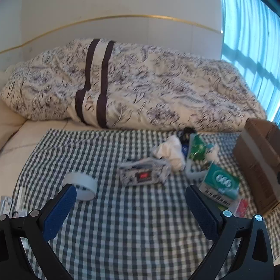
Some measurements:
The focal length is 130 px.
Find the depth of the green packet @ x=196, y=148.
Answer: Close to 36.6 cm.
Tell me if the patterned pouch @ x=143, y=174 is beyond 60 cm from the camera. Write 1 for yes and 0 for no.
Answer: 0
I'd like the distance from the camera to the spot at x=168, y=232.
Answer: Depth: 22.8 cm.
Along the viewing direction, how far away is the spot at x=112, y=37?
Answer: It's 88.0 cm away.
